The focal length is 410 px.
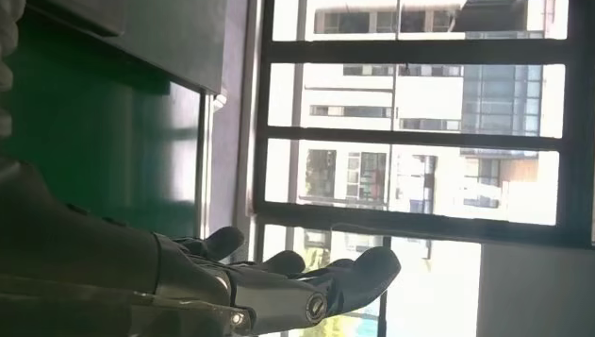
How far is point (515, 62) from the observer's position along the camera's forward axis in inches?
58.78

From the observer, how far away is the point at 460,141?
1551mm

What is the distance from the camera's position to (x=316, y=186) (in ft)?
5.678

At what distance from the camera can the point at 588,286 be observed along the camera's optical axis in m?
1.373

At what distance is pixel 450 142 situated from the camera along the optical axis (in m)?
1.564

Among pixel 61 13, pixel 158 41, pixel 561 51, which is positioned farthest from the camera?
pixel 561 51

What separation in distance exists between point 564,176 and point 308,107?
3.211 ft

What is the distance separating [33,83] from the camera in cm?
34.4

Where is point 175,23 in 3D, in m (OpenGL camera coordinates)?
(-0.141, 0.169, -0.462)

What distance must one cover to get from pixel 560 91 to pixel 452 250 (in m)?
0.692

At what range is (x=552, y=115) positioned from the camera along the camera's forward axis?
146.0 cm

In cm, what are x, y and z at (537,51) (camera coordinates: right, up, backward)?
(86.6, 42.4, -146.5)

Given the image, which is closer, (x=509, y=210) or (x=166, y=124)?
(x=166, y=124)

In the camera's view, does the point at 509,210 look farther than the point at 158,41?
Yes

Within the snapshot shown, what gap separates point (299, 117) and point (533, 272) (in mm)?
1041

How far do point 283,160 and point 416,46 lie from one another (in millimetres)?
700

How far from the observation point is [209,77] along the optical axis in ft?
1.837

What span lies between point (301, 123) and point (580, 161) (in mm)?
1030

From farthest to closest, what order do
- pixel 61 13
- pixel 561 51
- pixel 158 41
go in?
pixel 561 51 > pixel 158 41 > pixel 61 13

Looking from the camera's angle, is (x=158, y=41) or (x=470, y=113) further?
(x=470, y=113)

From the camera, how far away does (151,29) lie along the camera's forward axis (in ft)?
1.378

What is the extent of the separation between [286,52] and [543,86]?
96.3cm

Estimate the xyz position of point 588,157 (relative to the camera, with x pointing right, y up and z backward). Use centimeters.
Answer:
(100.7, 4.0, -141.1)
